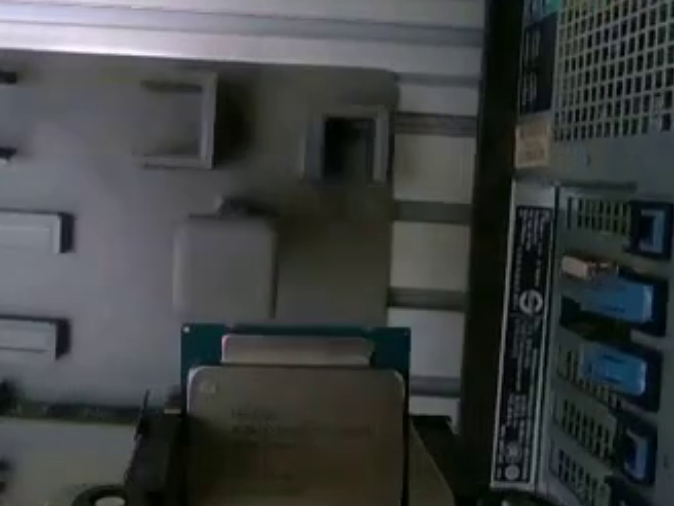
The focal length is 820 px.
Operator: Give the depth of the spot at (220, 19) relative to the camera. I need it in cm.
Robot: 35.5 centimeters
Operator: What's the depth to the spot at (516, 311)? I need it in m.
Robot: 0.362 meters
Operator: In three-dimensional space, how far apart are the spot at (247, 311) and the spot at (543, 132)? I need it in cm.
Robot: 15.8 centimeters
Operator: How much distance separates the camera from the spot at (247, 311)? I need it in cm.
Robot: 22.4 centimeters
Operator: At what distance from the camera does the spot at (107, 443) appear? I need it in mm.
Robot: 361 millimeters
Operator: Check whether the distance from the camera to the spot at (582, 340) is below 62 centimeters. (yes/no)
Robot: yes
